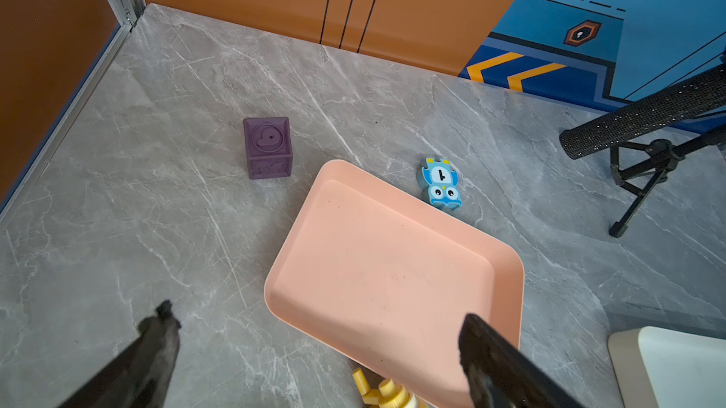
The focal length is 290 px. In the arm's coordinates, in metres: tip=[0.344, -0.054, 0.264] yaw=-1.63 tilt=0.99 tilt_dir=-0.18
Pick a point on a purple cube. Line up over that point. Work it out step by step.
Purple cube: at (266, 132)
Where the gripper would land: (280, 337)
Offset right in the image ≈ -0.035 m
Offset up in the image ≈ 0.204 m
Image right, in the arm's axes = (cos(yaw), sin(yaw)) = (cos(-1.63), sin(-1.63)) = (-0.059, -0.998)
Image up, in the arm's axes = (-sin(yaw), cos(yaw)) = (0.998, -0.059)
Move = offset right × image right + offset up × image up = -0.035 × (-0.059, -0.998) + 0.204 × (0.998, -0.059) = (0.206, 0.023) m
Target = tip + move = (0.344, -0.054) + (0.206, 0.023) = (0.550, -0.031) m
Distance to move = √(0.206² + 0.023²) = 0.207 m
Lined up to begin with (within 0.02 m)? 0.207 ≥ 0.02, so no
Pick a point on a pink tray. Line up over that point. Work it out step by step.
Pink tray: at (380, 274)
Where the gripper would land: (280, 337)
Offset right in the image ≈ 0.116 m
Offset up in the image ≈ 0.064 m
Image right, in the arm's axes = (cos(yaw), sin(yaw)) = (cos(-1.63), sin(-1.63)) = (-0.059, -0.998)
Image up, in the arm's axes = (-sin(yaw), cos(yaw)) = (0.998, -0.059)
Move = offset right × image right + offset up × image up = 0.116 × (-0.059, -0.998) + 0.064 × (0.998, -0.059) = (0.057, -0.120) m
Target = tip + move = (0.344, -0.054) + (0.057, -0.120) = (0.401, -0.174) m
Distance to move = √(0.057² + (-0.120)²) = 0.133 m
Lined up to begin with (within 0.02 m)? 0.133 ≥ 0.02, so no
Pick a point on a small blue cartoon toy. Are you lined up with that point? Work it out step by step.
Small blue cartoon toy: at (435, 175)
Where the gripper would land: (280, 337)
Offset right in the image ≈ 0.201 m
Offset up in the image ≈ 0.186 m
Image right, in the arm's axes = (cos(yaw), sin(yaw)) = (cos(-1.63), sin(-1.63)) = (-0.059, -0.998)
Image up, in the arm's axes = (-sin(yaw), cos(yaw)) = (0.998, -0.059)
Move = offset right × image right + offset up × image up = 0.201 × (-0.059, -0.998) + 0.186 × (0.998, -0.059) = (0.174, -0.212) m
Target = tip + move = (0.344, -0.054) + (0.174, -0.212) = (0.518, -0.266) m
Distance to move = √(0.174² + (-0.212)²) = 0.274 m
Lined up (within 0.02 m)? 0.274 ≥ 0.02, so no
